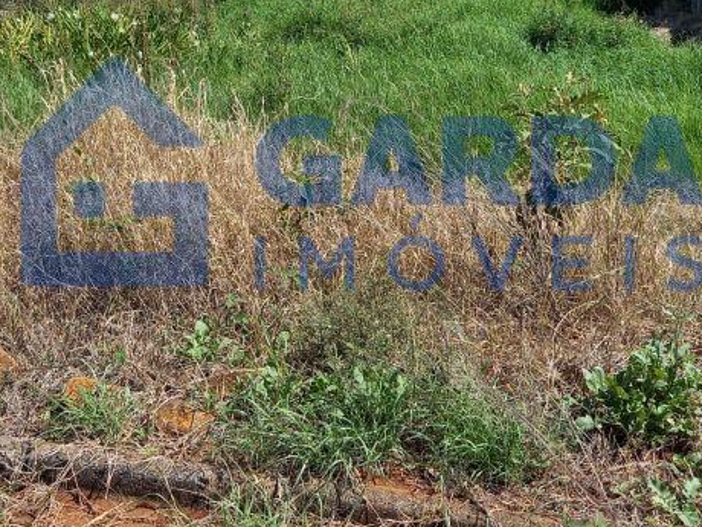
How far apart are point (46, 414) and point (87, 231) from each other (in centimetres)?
103

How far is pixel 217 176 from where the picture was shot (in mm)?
4193

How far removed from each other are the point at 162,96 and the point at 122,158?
1373 millimetres

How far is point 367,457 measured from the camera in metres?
2.91

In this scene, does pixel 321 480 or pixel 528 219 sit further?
pixel 528 219

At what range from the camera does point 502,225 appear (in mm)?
3789

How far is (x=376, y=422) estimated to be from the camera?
118 inches

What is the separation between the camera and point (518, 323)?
3.54 metres

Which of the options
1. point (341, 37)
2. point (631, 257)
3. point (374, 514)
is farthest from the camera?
point (341, 37)

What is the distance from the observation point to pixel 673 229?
13.3 feet

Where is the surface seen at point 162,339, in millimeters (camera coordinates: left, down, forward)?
(707, 280, 3592)

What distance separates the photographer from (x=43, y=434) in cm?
317

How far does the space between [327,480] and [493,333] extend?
0.91 meters

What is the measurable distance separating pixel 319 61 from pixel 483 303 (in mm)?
4867

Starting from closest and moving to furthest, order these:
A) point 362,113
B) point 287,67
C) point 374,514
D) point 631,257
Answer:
point 374,514 → point 631,257 → point 362,113 → point 287,67

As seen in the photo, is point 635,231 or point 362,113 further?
point 362,113

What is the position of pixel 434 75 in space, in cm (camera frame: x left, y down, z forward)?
(-65, -146, 721)

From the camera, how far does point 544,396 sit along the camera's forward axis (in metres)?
3.06

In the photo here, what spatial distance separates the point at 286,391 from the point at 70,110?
256 cm

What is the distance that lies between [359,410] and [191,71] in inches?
194

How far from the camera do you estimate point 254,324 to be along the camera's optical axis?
3.62 metres

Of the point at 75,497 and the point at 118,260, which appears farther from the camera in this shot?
the point at 118,260

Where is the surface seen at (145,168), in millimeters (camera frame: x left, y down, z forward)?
(922, -430, 4225)
